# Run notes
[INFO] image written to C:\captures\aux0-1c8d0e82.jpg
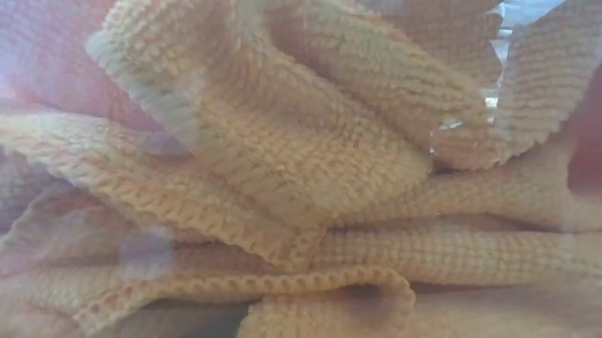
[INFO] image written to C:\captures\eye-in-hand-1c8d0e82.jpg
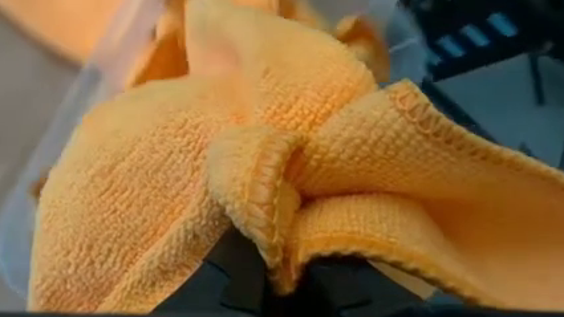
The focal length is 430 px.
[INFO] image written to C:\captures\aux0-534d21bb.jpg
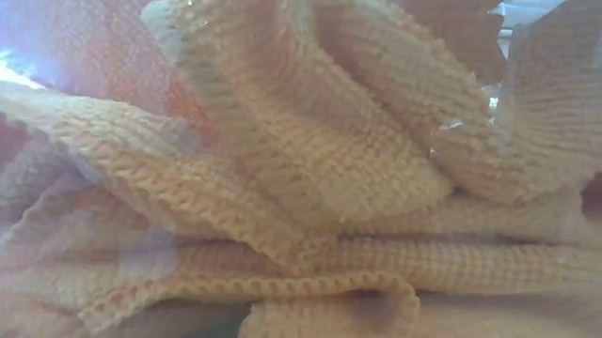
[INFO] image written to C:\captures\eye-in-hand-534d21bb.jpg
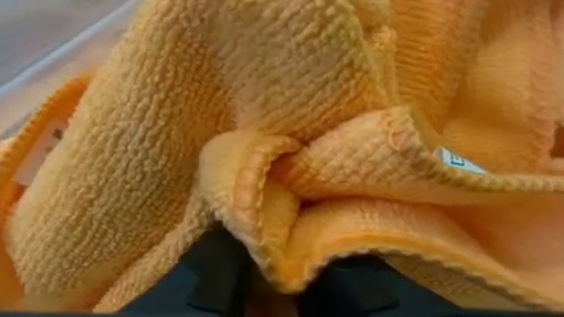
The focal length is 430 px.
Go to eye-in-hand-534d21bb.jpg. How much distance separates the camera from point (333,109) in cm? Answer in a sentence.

In camera coordinates, point (333,109) has a depth of 9.3 centimeters.

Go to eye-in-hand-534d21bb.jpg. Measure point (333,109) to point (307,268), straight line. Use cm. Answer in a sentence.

Point (307,268) lies at a distance from point (333,109) of about 3.4 centimeters.

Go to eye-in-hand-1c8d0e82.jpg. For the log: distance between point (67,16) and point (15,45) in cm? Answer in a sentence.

In the real scene, point (67,16) and point (15,45) are separated by 5.2 centimeters, point to point.

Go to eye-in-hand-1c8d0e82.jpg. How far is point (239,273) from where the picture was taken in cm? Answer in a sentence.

Point (239,273) lies at roughly 6.9 centimeters from the camera.

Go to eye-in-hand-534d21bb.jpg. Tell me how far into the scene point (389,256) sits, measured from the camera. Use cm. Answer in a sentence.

Measured from the camera, point (389,256) is 7.9 centimeters away.

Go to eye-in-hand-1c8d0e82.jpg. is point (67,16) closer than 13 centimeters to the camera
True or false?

False

